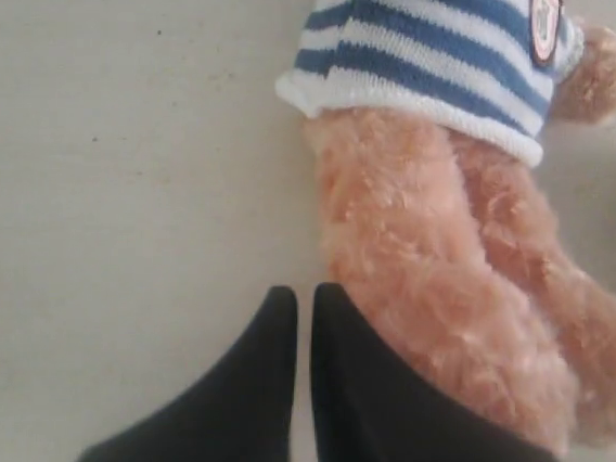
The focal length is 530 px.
Query: Distance from camera to the surface at column 544, row 49 minus distance to the surface at column 339, row 139: what is it? Roughly is fine. Tell me briefly.
Result: Roughly 1 inch farther from the camera.
Query: Between the surface at column 396, row 277 and the surface at column 534, row 205, which is further from where the shot was taken? Answer in a sentence.
Result: The surface at column 534, row 205 is the farther one.
Query: What's the distance from my viewpoint to the surface at column 586, row 2? Roughly is fine. Tell me briefly.
Result: Approximately 12 inches.
Query: distance camera the surface at column 598, row 348
Roughly is fine. Tell me briefly.
Result: Roughly 7 inches.
Query: What is the true 3D distance from the surface at column 598, row 348 to the surface at column 339, row 139? Roughly is fine. Tell me briefly.
Result: Approximately 5 inches.
Query: how far away is the surface at column 466, row 47 from the camera in this shot
Roughly is fine. Tell me briefly.
Result: Roughly 8 inches.
